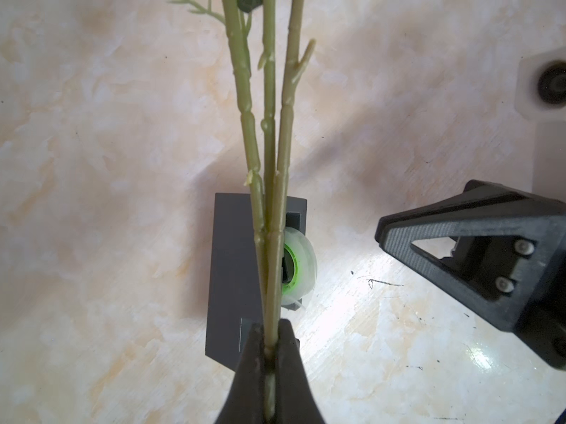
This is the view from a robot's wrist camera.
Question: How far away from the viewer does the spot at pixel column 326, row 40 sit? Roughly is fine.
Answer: About 22 centimeters

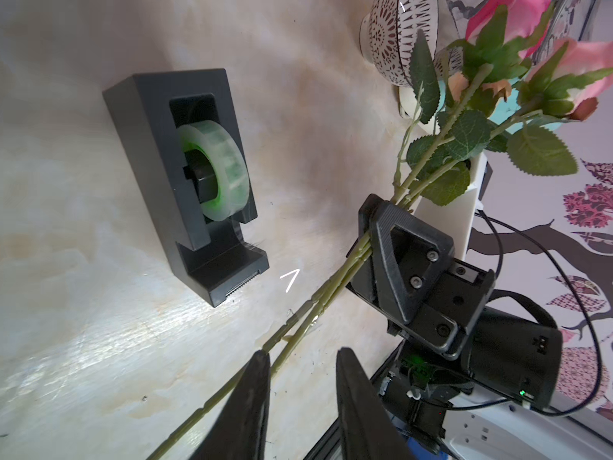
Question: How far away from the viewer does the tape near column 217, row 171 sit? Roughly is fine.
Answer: About 12 centimeters

